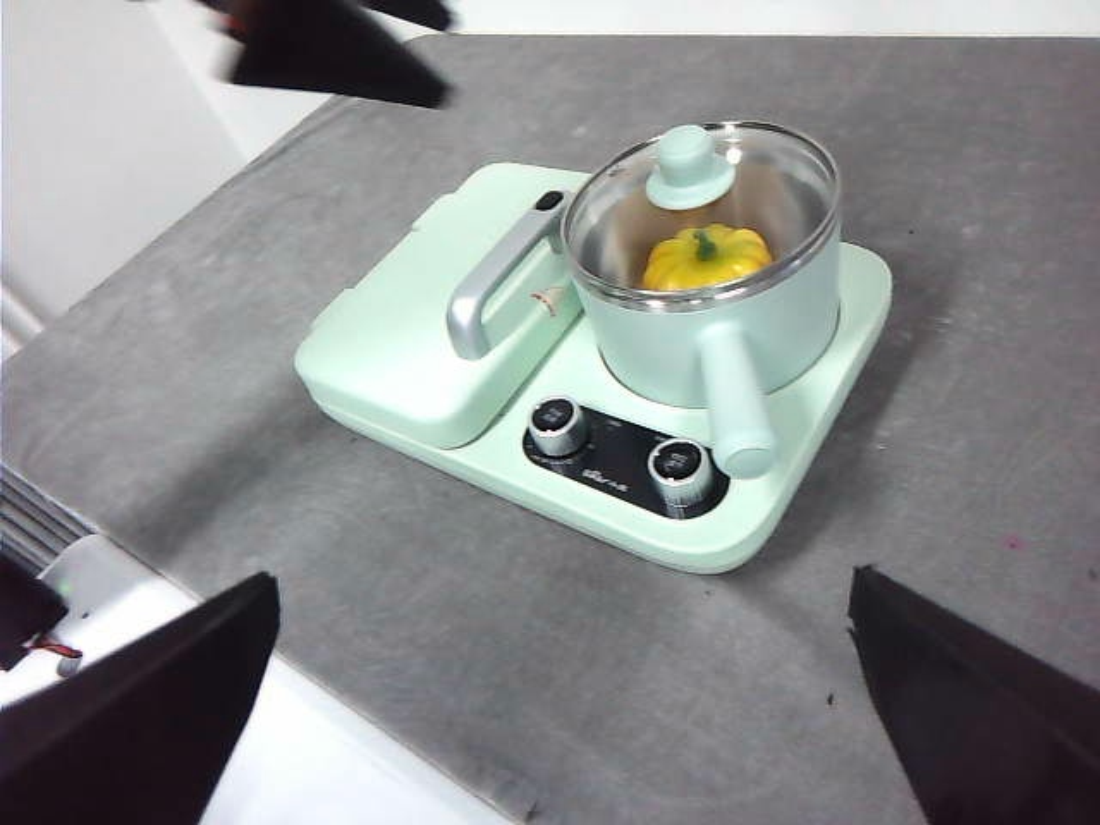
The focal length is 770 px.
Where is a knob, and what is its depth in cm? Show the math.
Pixel: (559, 428)
Endpoints: (545, 399), (571, 452)
Apparent span = sqrt((571 - 545)**2 + (452 - 399)**2) = 59 px
Actual span ~ 3.7 cm
Depth = focal length * actual span / apparent span = 770 * 3.7 / 59 = 48.3 cm
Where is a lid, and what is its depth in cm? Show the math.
Pixel: (762, 179)
Endpoints: (567, 249), (838, 177)
Apparent span = sqrt((838 - 567)**2 + (249 - 177)**2) = 280 px
Actual span ~ 15.7 cm
Depth = focal length * actual span / apparent span = 770 * 15.7 / 280 = 43.2 cm
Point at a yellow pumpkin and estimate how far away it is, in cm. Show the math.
Pixel: (715, 253)
Endpoints: (646, 267), (764, 243)
Apparent span = sqrt((764 - 646)**2 + (267 - 243)**2) = 120 px
Actual span ~ 7.3 cm
Depth = focal length * actual span / apparent span = 770 * 7.3 / 120 = 46.8 cm
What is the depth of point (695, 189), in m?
0.424
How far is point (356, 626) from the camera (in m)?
0.495
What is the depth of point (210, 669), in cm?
10.2
